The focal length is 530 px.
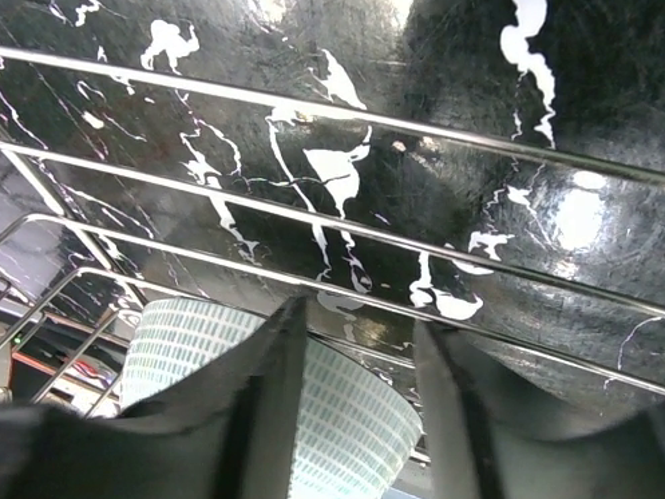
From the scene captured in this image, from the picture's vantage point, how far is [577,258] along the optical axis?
0.12 metres

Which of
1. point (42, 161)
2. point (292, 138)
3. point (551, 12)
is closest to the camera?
point (551, 12)

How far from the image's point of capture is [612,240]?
112 millimetres

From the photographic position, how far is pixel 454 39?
89 mm

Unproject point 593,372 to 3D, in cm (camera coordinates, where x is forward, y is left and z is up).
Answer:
(16.3, -8.4, -4.0)

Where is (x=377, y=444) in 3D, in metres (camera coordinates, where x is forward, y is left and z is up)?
(0.171, -0.015, -0.064)

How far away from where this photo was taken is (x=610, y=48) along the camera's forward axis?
0.257 ft

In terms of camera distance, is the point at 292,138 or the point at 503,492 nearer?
the point at 503,492

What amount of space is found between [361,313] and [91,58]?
0.12 metres

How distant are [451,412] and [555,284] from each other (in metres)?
0.06

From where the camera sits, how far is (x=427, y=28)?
0.09 m

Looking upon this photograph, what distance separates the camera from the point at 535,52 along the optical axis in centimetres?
8.4

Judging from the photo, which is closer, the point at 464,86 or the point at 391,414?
the point at 464,86

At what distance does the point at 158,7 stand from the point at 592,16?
85 mm

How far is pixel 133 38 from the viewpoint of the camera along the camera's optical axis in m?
0.12

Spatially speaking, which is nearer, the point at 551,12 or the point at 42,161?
the point at 551,12

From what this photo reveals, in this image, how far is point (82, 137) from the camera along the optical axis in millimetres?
173

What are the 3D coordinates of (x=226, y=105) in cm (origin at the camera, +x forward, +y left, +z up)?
(12.9, 2.6, 3.5)

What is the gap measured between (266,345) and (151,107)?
76 millimetres

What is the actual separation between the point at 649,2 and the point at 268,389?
8.4 centimetres

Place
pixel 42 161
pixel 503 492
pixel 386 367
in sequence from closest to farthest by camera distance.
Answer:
pixel 503 492, pixel 42 161, pixel 386 367

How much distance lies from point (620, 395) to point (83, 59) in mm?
190

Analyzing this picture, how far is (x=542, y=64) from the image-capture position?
0.09m
